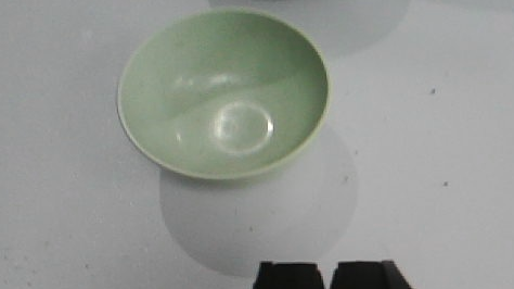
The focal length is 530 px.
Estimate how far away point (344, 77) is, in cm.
41.9
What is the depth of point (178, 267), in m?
0.343
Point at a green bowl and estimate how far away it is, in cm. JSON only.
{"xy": [223, 92], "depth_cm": 41.0}
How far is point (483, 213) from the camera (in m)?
0.368
